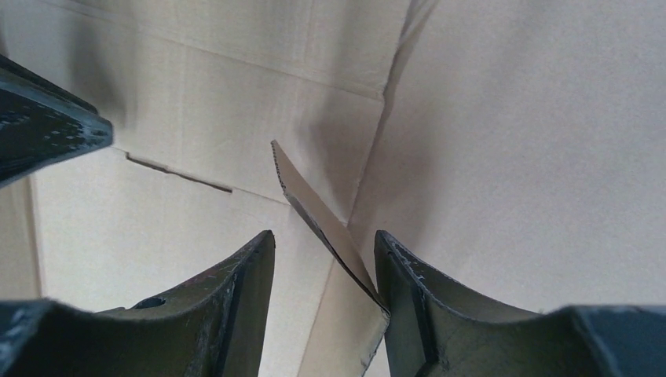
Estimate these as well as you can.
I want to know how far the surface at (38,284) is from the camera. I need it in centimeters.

Maybe 22.5 centimeters.

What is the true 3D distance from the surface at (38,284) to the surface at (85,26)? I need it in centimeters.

Around 17.6 centimeters.

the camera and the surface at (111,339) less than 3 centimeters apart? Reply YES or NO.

NO

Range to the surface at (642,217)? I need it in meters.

The surface at (642,217) sits about 0.141 meters away.

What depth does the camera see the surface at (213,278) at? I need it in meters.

I'd estimate 0.090 meters.

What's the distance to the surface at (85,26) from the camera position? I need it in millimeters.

The camera is 155 millimeters from the surface at (85,26).

